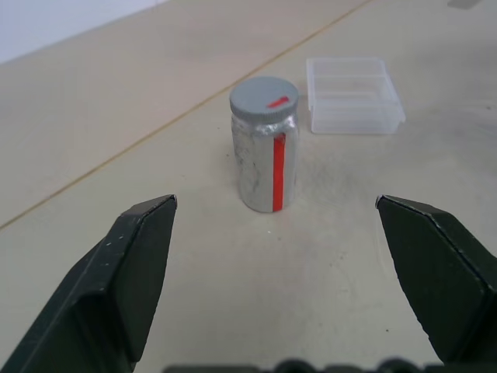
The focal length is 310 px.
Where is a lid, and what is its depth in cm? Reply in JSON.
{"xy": [261, 99], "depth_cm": 22.2}
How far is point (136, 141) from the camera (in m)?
0.367
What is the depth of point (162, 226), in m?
0.089
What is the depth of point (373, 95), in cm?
38.8
